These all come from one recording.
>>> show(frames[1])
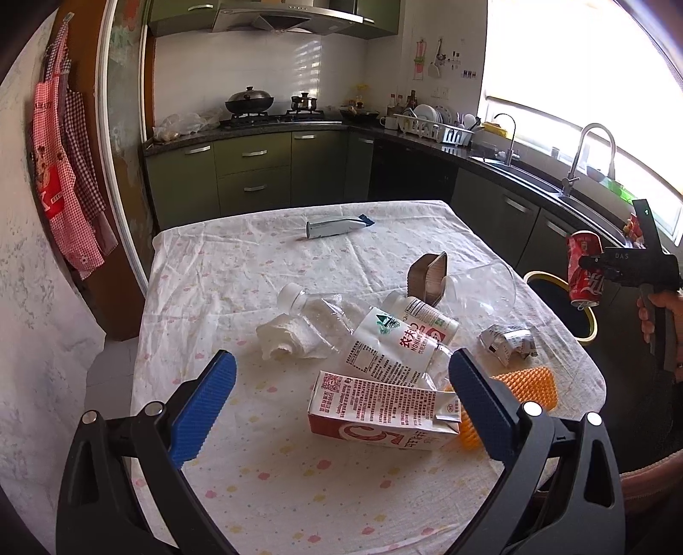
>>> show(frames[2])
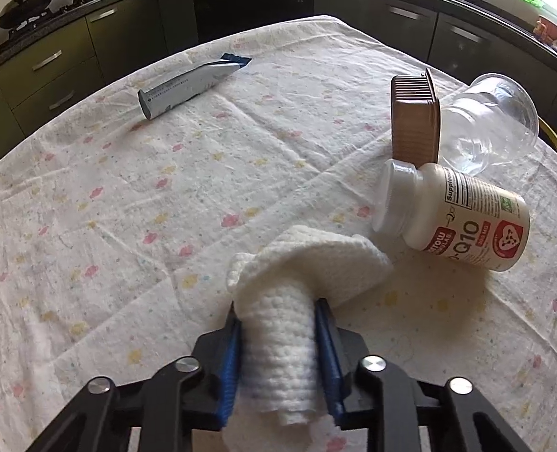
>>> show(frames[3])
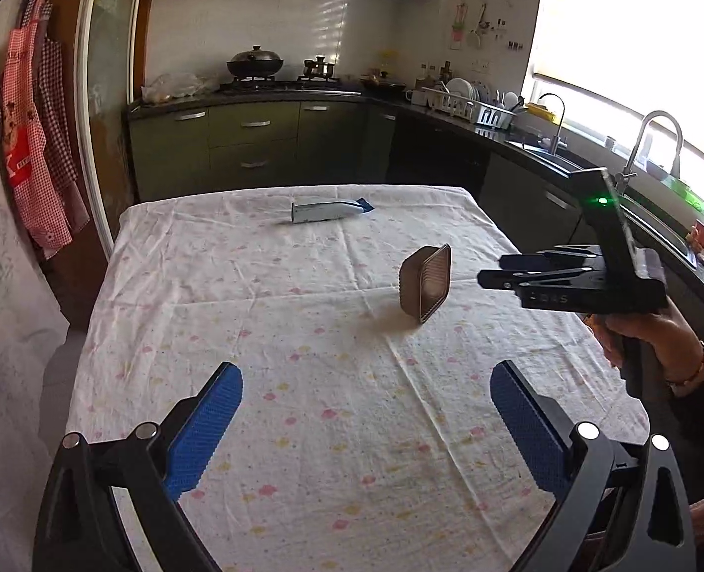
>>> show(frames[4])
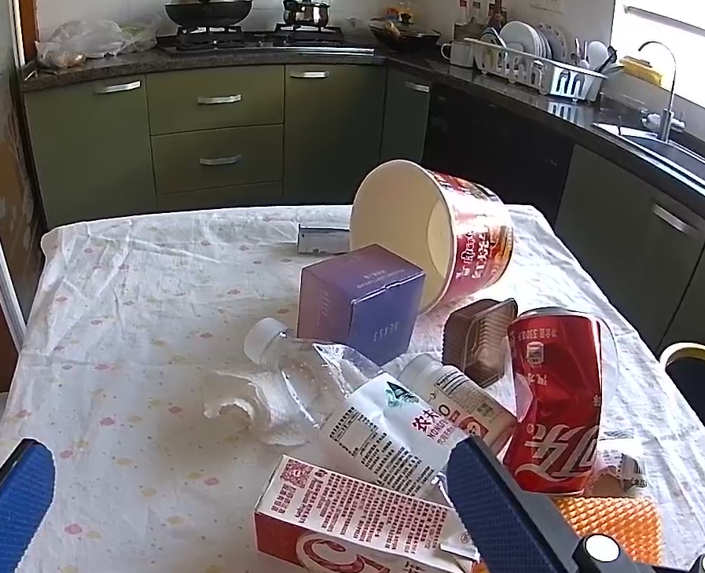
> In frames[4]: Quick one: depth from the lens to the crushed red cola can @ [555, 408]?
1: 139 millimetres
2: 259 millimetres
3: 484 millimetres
2
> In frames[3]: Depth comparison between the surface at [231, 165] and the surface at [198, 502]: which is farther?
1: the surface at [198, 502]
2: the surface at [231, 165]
2
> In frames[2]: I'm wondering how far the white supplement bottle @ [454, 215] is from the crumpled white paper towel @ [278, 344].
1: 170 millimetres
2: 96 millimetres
2
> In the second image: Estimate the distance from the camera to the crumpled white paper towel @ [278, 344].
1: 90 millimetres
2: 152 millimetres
1
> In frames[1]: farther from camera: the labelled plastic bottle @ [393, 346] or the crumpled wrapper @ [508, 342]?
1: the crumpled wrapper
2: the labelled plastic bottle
1
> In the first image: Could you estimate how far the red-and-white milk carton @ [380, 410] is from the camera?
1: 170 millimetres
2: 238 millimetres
1
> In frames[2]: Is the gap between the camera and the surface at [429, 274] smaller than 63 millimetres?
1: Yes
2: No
2
